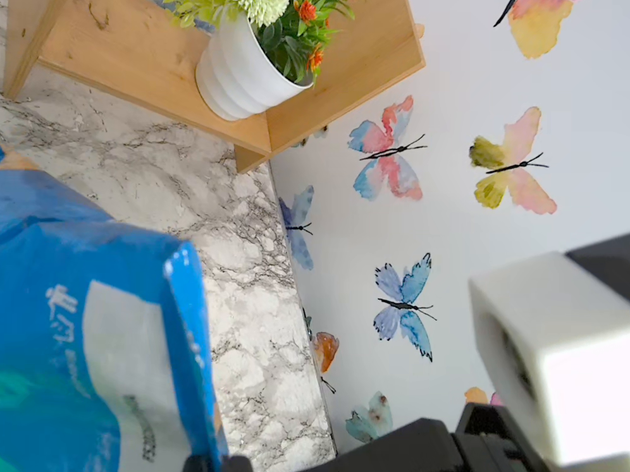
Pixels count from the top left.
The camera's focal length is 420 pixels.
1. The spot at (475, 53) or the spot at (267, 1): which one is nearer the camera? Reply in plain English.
Should be the spot at (267, 1).
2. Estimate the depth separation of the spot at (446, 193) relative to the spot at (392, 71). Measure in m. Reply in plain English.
Approximately 0.114 metres.
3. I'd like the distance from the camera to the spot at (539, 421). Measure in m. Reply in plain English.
Around 0.084 metres.
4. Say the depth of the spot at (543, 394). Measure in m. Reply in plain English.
Maybe 0.077 metres.
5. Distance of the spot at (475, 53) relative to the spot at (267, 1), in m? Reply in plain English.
It comes to 0.321 metres.
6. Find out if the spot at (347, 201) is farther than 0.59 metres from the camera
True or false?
True.
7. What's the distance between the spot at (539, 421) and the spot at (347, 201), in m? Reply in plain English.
My estimate is 0.668 metres.
